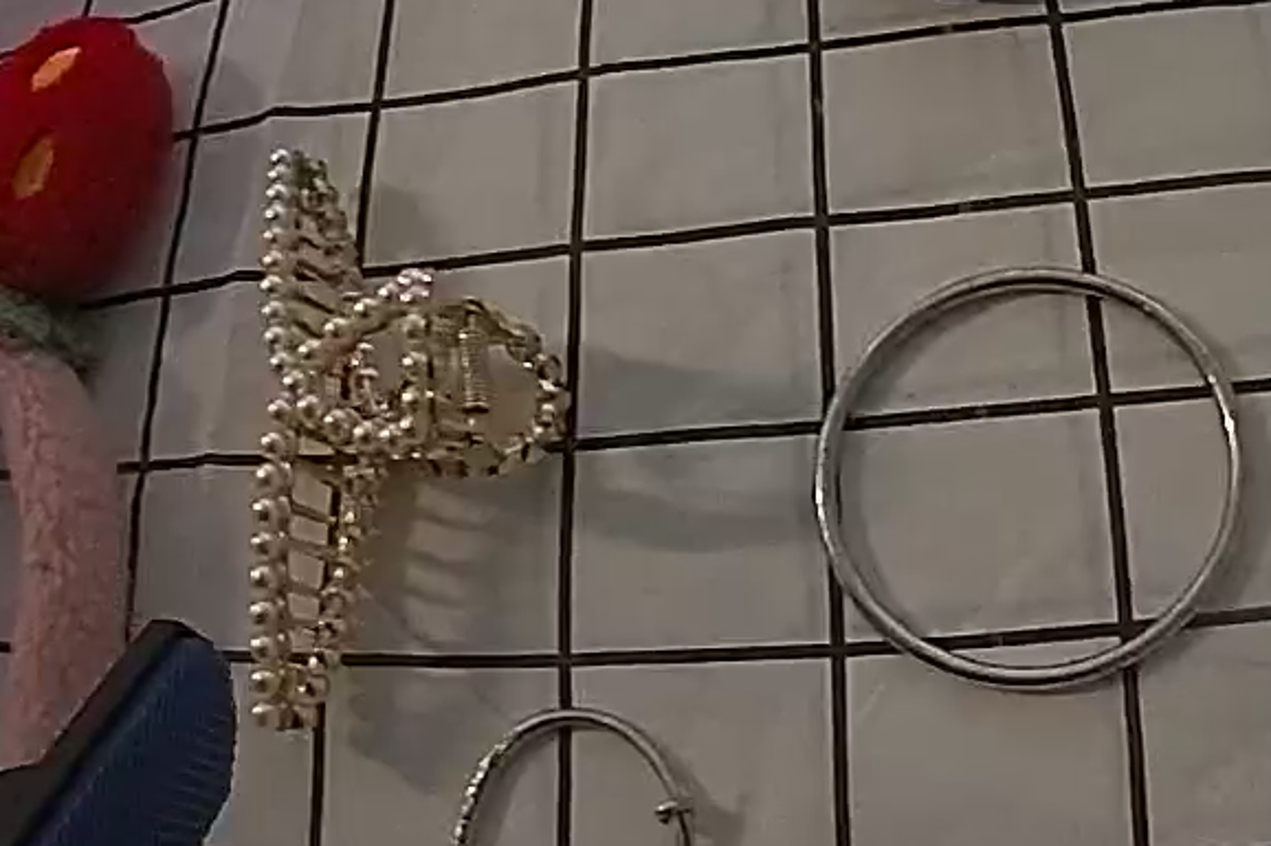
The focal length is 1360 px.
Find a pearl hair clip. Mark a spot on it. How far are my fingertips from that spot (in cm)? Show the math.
Where the fingertips would meet: at (781, 664), depth ≈ 12.9 cm
Pearl hair clip: at (385, 379), depth ≈ 22.0 cm
Forward = object depth - fingertip depth = 22.0 - 12.9 = 9.1 cm
Right of the fingertips ≈ -6.5 cm
Down from the fingertips ≈ -2.2 cm
Straight-line distance = sqrt(forward^2 + right^2 + down^2) = sqrt(9.1^2 + (-6.5)^2 + (-2.2)^2) = 11.4 cm
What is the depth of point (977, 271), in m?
0.231
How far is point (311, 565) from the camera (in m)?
0.223
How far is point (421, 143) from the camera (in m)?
0.268
